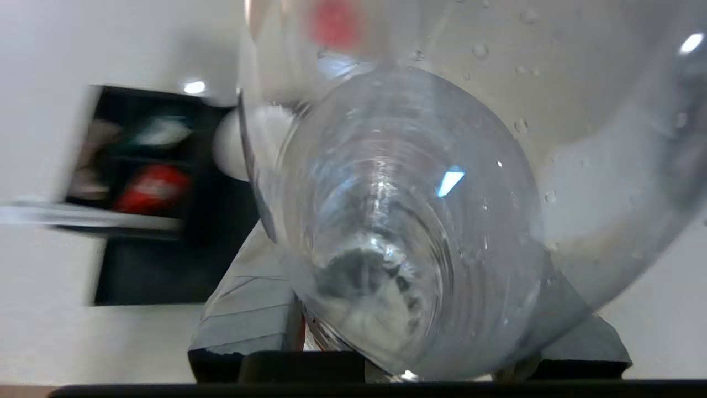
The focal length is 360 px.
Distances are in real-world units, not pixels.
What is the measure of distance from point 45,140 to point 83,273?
0.645 ft

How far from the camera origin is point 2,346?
0.385m

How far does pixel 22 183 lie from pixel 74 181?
0.158 m

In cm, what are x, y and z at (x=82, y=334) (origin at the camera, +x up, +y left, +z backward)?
(-14.4, 29.5, -37.8)

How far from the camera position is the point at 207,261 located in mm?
379

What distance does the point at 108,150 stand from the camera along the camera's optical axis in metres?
0.380

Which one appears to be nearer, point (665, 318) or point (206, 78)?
point (665, 318)

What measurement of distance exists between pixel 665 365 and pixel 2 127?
31.67 inches

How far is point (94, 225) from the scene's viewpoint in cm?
34.6

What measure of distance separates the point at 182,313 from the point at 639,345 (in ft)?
1.451

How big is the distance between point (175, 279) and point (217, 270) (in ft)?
0.160

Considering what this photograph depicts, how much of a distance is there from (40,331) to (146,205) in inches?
7.31

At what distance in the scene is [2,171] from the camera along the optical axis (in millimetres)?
452

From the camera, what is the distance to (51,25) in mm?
518

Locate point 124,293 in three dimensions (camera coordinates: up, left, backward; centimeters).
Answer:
(-10.2, 25.2, -38.4)

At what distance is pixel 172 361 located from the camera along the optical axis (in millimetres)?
358

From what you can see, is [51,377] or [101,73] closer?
[51,377]

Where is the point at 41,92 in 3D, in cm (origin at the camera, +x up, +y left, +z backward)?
(14.8, 43.3, -48.3)

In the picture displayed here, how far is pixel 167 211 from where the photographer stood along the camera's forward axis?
375 millimetres

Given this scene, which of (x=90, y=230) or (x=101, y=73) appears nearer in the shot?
(x=90, y=230)

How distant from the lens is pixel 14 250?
0.417 metres
